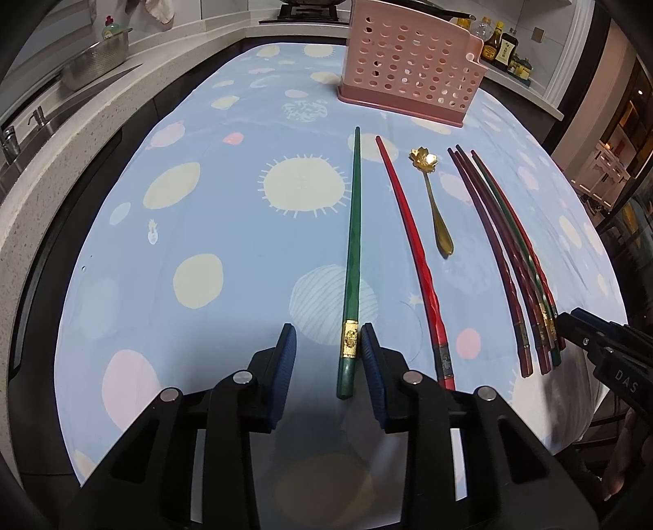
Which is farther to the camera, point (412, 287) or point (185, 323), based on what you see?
point (412, 287)

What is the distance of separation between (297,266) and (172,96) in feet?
1.32

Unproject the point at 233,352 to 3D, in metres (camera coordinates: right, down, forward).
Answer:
(-0.048, 0.045, 0.117)

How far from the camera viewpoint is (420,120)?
0.880ft

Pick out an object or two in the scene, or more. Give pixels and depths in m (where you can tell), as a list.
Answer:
- metal colander (96, 61)
- blue spotted tablecloth (229, 228): 0.154 m
- green chopstick (352, 253): 0.154 m
- pink perforated utensil holder (412, 69): 0.221 m
- gold flower-headed spoon (433, 196): 0.193 m
- red chopstick (416, 249): 0.159 m

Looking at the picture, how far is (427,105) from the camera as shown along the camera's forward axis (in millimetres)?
264

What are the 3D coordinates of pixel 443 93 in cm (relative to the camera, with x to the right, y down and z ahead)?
(15.3, -22.4, 24.6)

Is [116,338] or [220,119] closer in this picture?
[116,338]

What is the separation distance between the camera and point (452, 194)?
198 mm

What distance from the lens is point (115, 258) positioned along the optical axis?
13.2 cm

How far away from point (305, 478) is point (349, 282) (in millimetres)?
110

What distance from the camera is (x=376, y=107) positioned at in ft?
0.89

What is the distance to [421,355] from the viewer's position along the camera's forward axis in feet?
0.41

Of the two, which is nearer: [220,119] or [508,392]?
[508,392]

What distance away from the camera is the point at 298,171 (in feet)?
0.61

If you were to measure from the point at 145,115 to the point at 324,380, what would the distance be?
0.39 metres

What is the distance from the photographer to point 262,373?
7.7 cm

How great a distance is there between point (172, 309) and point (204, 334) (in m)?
0.03
